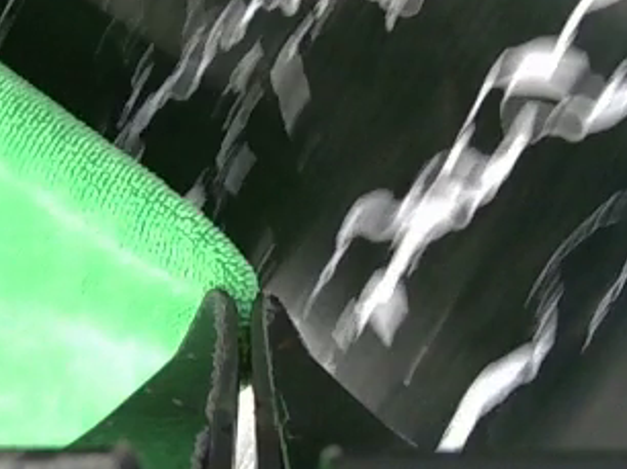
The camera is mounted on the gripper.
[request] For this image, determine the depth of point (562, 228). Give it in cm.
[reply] About 20.7cm.
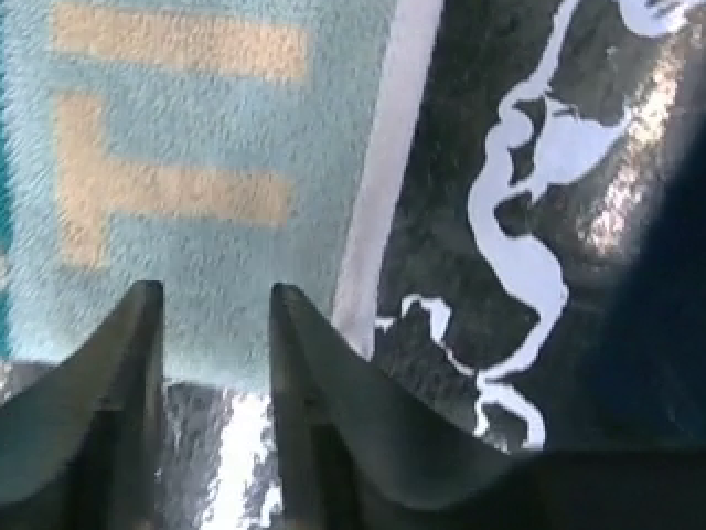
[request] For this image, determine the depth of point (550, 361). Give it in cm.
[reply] About 19.0cm.
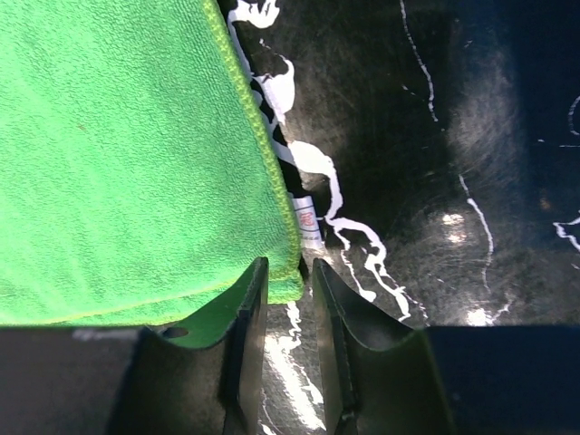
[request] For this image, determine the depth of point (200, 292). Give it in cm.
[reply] About 18.3cm.
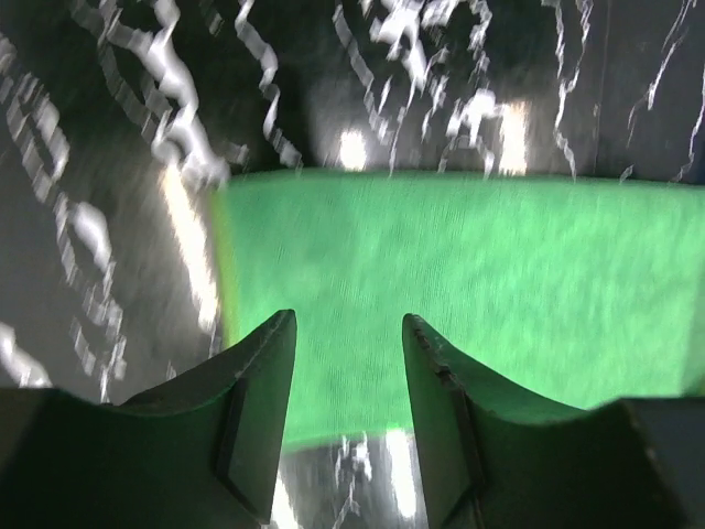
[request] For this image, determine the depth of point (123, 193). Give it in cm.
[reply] About 18.3cm.
